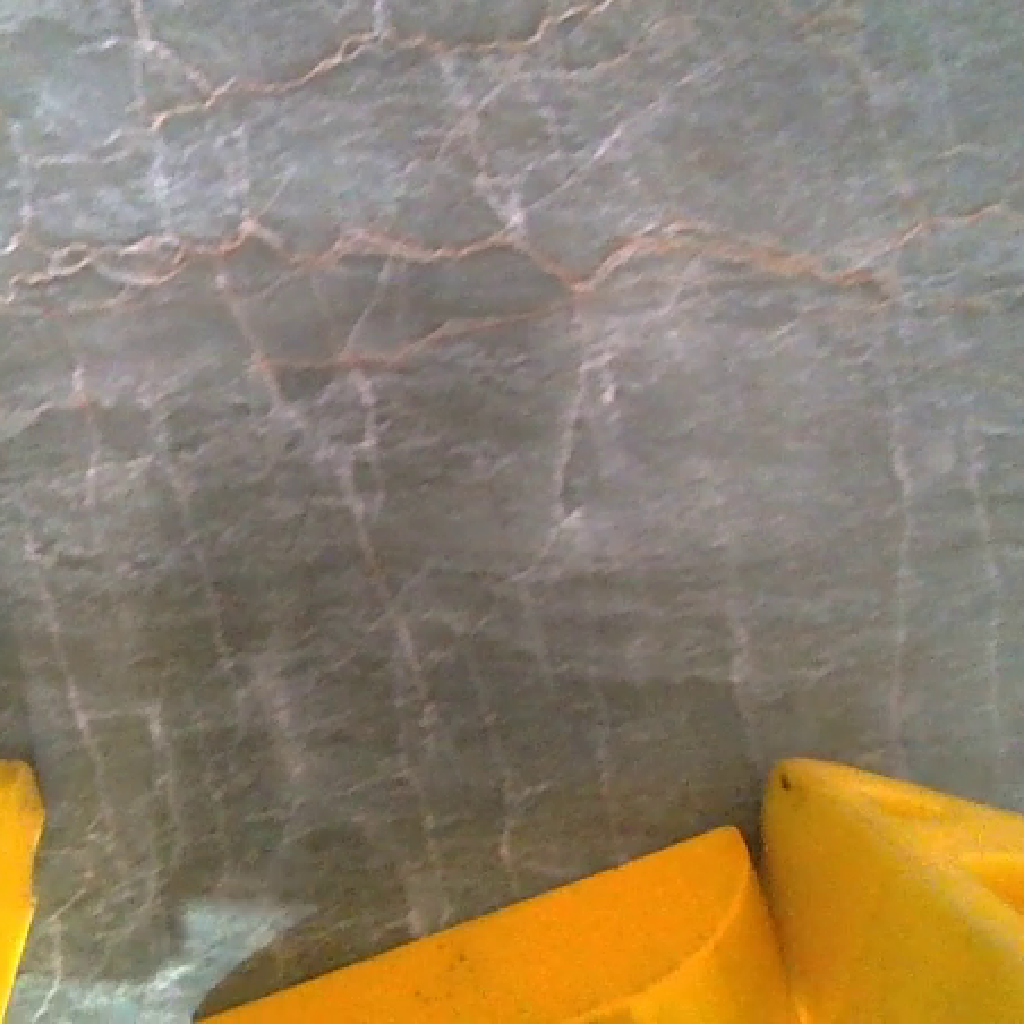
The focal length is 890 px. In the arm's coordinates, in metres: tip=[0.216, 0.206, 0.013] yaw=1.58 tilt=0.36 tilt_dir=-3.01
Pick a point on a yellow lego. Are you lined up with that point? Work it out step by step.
Yellow lego: pixel (501, 952)
Spot straight below the gripper: (400, 806)
Error right in the image ≈ 0.011 m
Error up in the image ≈ -0.012 m
Image right, in the arm's axes = (cos(yaw), sin(yaw)) = (cos(1.58), sin(1.58)) = (-0.009, 1.000)
Image up, in the arm's axes = (-sin(yaw), cos(yaw)) = (-1.000, -0.009)
Move = error right × image right + error up × image up = 0.011 × (-0.009, 1.000) + (-0.012) × (-1.000, -0.009) = (0.012, 0.011) m
Goal = tip + move = (0.216, 0.206) + (0.012, 0.011) = (0.228, 0.217) m
Distance to move = √(0.012² + 0.011²) = 0.016 m
Lined up (within 0.02 m)? 0.016 < 0.02, so yes
